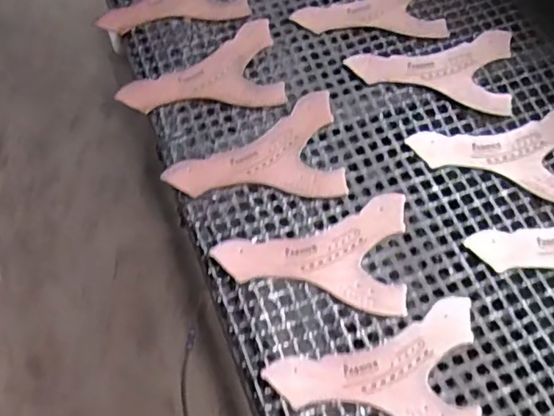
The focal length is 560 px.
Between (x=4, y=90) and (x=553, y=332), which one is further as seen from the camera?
(x=4, y=90)

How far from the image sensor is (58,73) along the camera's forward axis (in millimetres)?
1620

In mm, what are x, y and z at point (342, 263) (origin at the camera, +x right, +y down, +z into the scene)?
(71, 60, 605)

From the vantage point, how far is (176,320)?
4.324 ft

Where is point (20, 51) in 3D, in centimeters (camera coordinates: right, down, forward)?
(-76.5, -46.6, 167.7)

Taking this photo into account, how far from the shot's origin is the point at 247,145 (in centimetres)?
67.2

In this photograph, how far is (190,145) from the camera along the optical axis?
0.670 metres

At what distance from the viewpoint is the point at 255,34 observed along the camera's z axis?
74.3 centimetres

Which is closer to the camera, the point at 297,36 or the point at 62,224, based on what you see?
the point at 297,36

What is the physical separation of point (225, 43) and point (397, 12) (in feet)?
0.779

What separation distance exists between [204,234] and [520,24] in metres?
0.503

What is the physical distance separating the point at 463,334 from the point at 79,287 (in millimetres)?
1033

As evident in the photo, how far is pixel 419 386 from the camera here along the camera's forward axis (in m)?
0.548

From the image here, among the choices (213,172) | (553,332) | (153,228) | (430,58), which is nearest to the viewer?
(553,332)

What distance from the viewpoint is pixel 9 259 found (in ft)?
4.514

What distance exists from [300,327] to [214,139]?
250mm

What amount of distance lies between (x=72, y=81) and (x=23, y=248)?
0.505m

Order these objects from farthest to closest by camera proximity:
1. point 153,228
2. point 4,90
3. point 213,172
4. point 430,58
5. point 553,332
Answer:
point 4,90, point 153,228, point 430,58, point 213,172, point 553,332

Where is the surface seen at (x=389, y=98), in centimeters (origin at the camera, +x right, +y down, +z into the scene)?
(13.9, -13.6, 69.7)

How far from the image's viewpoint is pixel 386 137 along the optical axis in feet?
2.205

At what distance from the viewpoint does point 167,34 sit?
737mm

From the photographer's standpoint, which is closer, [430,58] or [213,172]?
[213,172]

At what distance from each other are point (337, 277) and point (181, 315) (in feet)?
2.611
